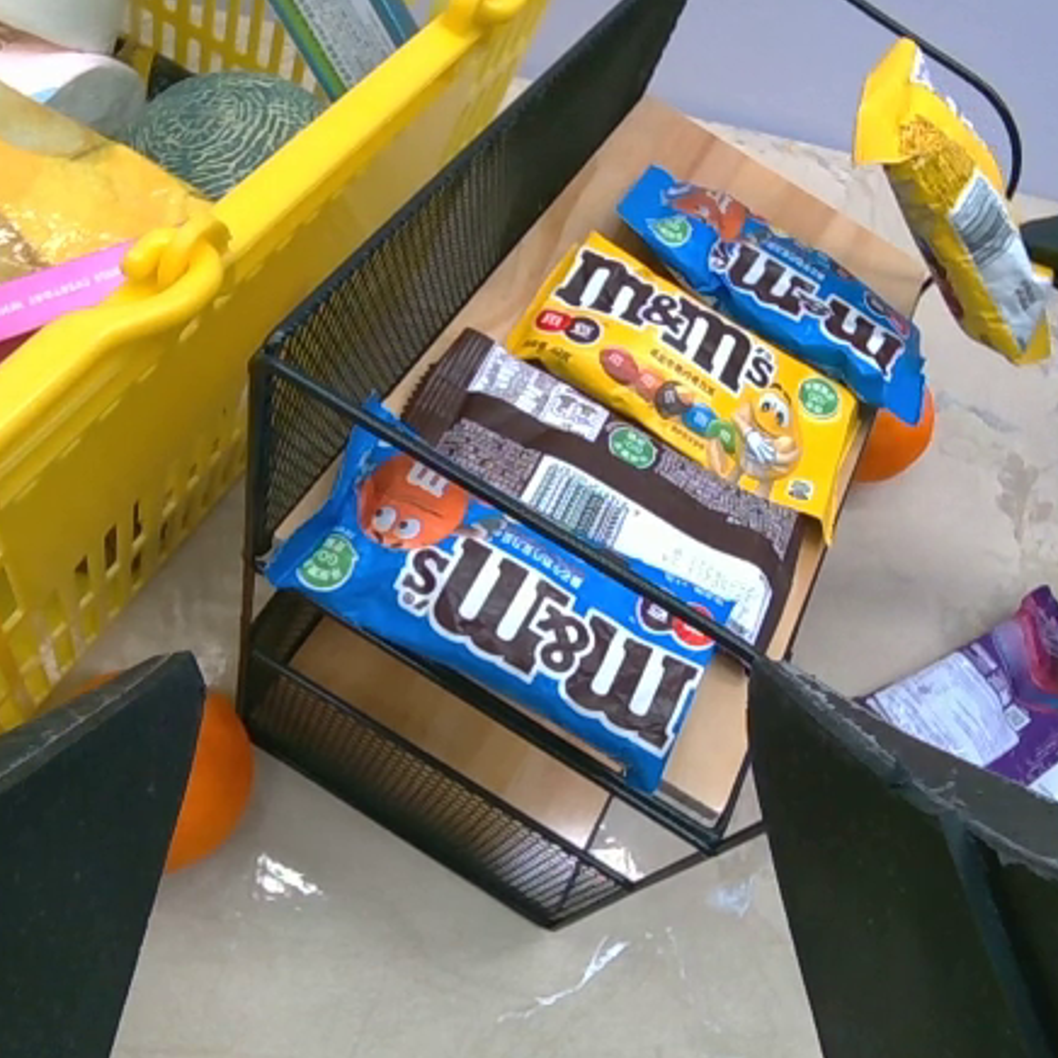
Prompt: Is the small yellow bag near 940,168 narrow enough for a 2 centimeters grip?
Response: no

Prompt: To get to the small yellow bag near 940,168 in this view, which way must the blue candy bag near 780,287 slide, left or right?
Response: right

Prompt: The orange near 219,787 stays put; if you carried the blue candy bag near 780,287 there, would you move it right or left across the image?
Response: left

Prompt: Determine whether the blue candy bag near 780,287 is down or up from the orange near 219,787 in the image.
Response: up

